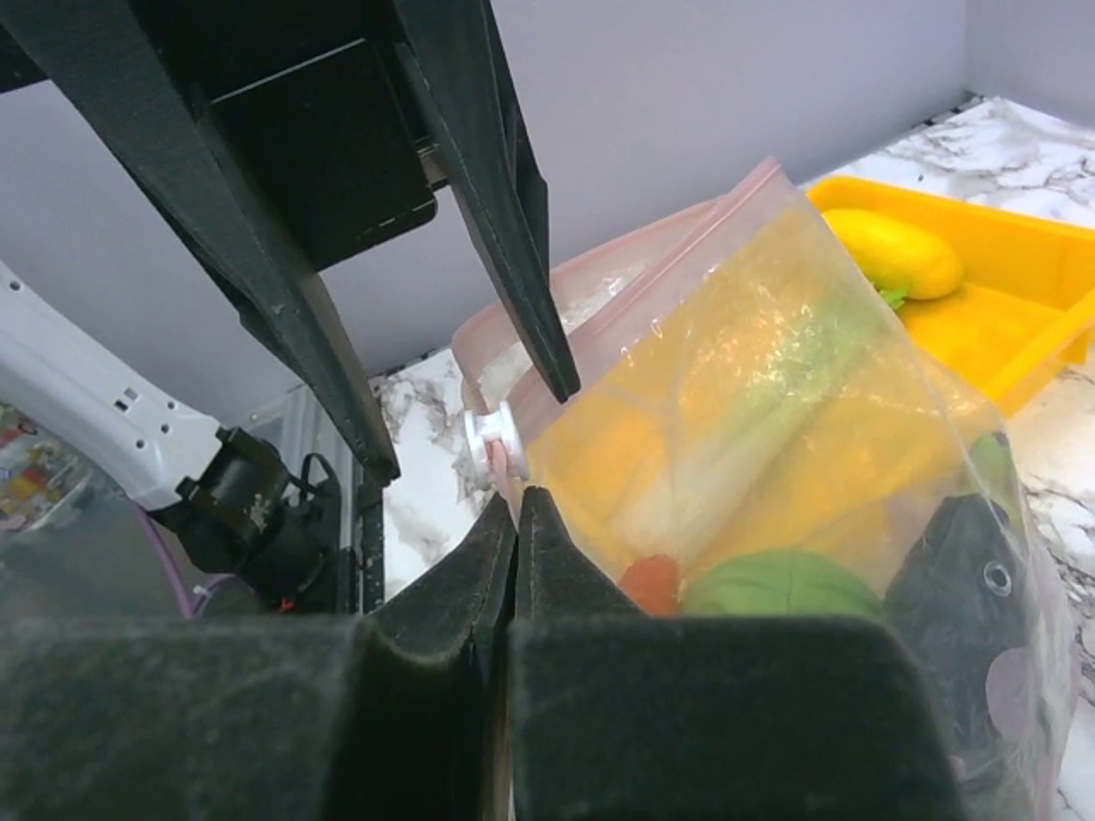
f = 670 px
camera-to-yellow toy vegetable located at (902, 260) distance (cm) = 49.1
